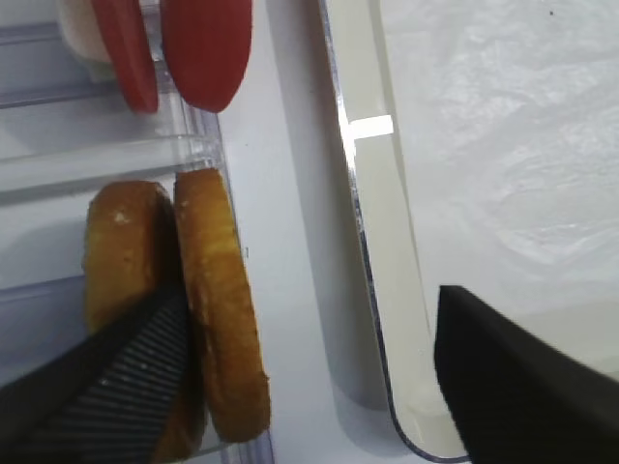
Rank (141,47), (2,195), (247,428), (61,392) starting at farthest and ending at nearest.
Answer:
(2,195)
(141,47)
(247,428)
(61,392)

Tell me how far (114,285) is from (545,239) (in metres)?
0.21

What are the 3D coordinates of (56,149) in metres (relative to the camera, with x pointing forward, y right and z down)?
(0.216, -0.115, -0.028)

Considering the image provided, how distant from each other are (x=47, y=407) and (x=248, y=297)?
0.07 m

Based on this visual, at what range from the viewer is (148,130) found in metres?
0.22

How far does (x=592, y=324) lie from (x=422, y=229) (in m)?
0.11

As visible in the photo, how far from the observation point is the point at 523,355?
83 mm

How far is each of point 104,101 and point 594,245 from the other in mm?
258

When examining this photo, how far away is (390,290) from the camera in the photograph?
0.774ft

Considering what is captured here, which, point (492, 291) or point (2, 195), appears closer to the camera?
point (2, 195)

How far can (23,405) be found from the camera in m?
0.07

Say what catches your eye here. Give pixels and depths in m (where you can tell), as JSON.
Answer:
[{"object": "cream rectangular tray", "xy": [372, 203], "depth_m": 0.236}, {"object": "clear plastic rack", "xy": [106, 159]}, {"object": "round golden-crusted bun halves", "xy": [217, 309], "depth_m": 0.124}]

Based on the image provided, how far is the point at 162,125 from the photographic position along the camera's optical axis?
224mm

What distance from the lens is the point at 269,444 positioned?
228mm

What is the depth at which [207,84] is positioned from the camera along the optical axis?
178mm

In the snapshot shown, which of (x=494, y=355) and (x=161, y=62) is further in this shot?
(x=161, y=62)

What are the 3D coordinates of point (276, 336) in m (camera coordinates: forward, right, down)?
(0.230, -0.017, 0.061)

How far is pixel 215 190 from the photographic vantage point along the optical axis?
0.475 feet
